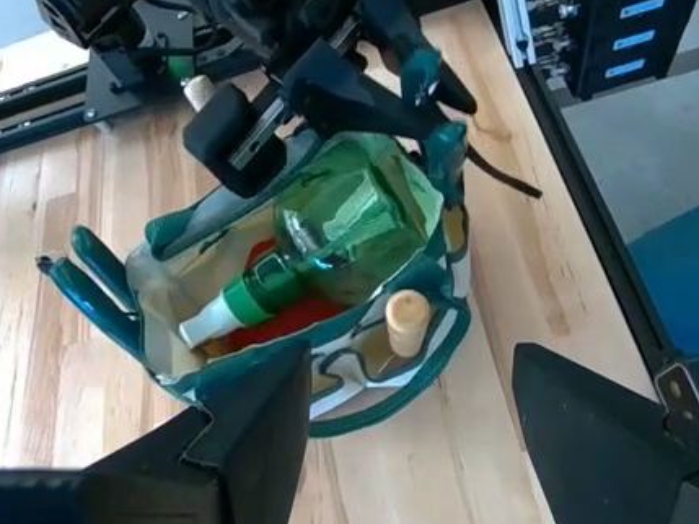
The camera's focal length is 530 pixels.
Does the TCP fall short of the wooden handle located at 406,314 after 2 inches along its heading?
yes
